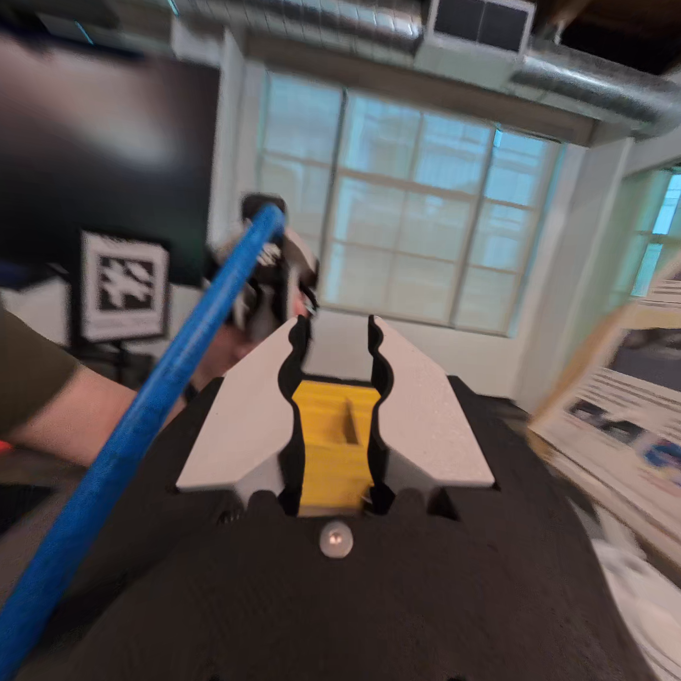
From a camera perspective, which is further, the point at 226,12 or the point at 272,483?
the point at 226,12

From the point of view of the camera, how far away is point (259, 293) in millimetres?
232

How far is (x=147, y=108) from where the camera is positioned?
1219 mm

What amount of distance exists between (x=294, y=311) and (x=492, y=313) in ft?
11.402

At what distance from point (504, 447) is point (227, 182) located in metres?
2.974

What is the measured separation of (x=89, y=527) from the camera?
69mm

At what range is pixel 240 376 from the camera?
3.74 inches

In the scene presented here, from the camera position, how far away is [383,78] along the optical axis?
2555 mm

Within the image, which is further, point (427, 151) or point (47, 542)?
point (427, 151)

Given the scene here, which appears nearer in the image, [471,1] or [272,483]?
[272,483]

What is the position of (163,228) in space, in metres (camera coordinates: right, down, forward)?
(-0.814, -0.513, 1.313)

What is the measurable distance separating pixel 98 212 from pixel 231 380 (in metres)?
1.680

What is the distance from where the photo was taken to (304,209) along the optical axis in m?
2.810

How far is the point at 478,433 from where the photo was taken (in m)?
0.075

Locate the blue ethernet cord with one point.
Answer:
(158, 398)

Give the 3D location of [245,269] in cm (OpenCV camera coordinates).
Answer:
(-3.5, -2.6, 10.4)

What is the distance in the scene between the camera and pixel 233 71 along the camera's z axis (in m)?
2.242

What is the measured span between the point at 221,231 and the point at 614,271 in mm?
3739

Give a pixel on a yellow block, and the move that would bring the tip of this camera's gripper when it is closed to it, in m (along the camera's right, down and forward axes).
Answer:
(333, 424), offset (-0.012, 0.177, 0.413)
